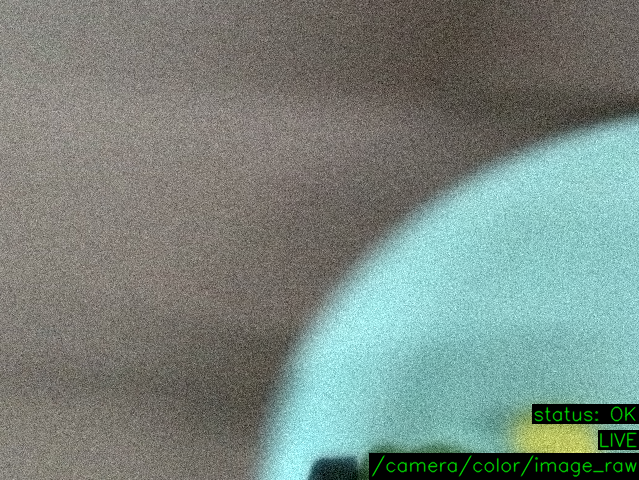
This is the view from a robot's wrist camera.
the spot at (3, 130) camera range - 8.9 inches
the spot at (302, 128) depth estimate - 8.4 inches
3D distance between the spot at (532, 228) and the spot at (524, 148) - 0.7 inches
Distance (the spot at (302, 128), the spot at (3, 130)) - 2.6 inches
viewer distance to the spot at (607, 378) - 8.5 inches
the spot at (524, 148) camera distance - 8.0 inches
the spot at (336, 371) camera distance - 8.0 inches
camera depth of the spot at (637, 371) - 8.4 inches
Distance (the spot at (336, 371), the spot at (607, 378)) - 2.5 inches
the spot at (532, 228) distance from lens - 8.0 inches
